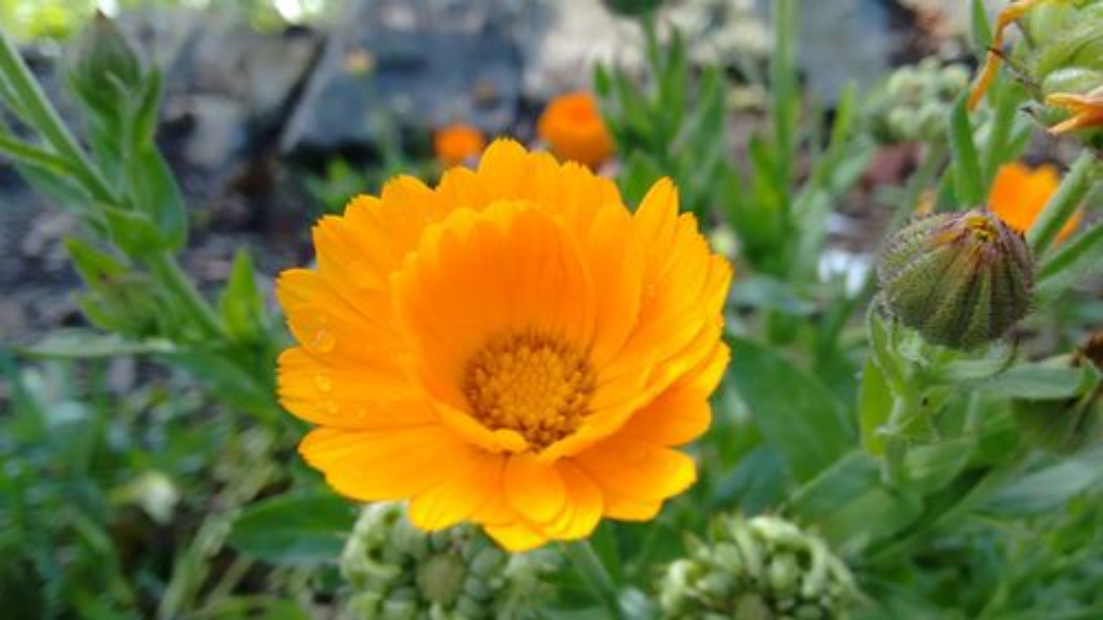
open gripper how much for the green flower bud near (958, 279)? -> 1.8 cm
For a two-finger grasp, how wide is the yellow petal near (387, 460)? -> 0.8 cm
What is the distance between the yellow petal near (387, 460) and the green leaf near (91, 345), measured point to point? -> 10.3 cm
